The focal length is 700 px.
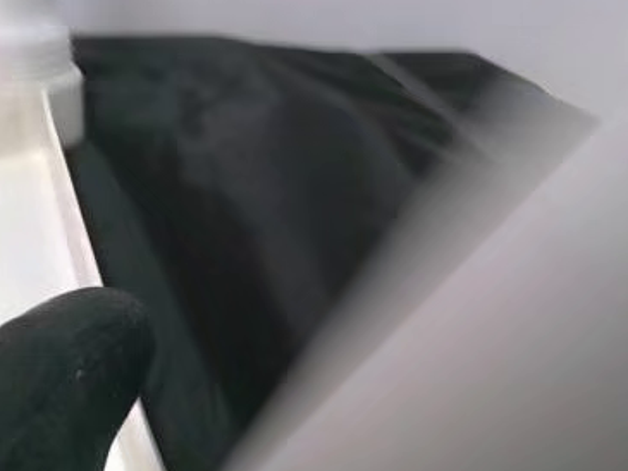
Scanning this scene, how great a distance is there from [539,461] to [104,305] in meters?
0.06

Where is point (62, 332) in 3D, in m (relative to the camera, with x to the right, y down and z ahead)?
(-0.028, 0.011, 0.076)

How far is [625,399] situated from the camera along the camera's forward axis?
0.07 metres

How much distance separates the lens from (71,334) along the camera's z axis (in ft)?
0.25

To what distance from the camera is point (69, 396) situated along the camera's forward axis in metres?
0.07

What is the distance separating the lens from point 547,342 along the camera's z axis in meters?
0.08

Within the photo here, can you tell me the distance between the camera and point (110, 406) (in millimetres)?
77

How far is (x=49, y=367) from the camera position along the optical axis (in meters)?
0.07

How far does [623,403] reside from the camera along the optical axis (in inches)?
2.74

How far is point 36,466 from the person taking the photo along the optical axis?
0.205ft

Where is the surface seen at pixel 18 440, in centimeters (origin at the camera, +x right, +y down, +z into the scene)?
(-2.7, 1.9, 6.2)

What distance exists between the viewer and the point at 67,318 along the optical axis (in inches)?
3.13

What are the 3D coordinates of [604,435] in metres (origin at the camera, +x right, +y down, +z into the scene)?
(0.030, 0.021, 0.072)
